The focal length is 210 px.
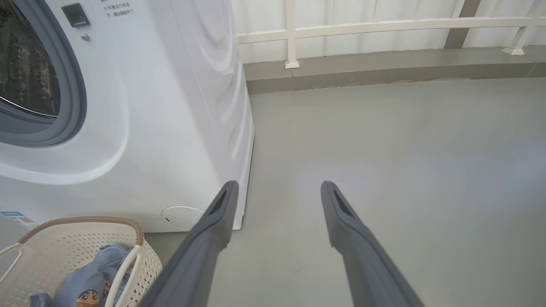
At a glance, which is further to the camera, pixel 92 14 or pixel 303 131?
pixel 303 131

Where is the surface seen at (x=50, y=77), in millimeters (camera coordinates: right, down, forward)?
(-309, -108, 285)

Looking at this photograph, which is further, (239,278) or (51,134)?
(239,278)

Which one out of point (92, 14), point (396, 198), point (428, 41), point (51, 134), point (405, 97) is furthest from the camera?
point (428, 41)

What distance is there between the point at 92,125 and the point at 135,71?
14.4 cm

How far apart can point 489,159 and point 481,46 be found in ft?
2.889

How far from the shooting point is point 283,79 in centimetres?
99.0

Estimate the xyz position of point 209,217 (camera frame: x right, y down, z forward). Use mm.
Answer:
(-23, 24, 79)

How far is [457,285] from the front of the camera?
36.5 cm

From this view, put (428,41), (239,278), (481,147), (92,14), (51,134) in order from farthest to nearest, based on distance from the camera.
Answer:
1. (428,41)
2. (481,147)
3. (239,278)
4. (51,134)
5. (92,14)

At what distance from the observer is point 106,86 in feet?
0.860

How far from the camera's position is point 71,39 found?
0.225 metres

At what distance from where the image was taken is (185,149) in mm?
311

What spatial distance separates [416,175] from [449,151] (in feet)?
0.525

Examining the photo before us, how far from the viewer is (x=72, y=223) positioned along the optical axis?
0.417 meters

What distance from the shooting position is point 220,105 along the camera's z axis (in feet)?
1.228

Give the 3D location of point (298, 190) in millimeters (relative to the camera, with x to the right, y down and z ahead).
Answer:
(76, 99, 570)

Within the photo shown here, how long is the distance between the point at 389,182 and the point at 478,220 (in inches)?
7.71

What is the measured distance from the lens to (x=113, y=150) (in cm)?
33.4

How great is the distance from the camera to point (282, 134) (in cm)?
77.2

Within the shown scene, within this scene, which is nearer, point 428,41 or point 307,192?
point 307,192

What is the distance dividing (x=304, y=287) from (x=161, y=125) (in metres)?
0.376

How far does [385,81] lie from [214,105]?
3.023ft
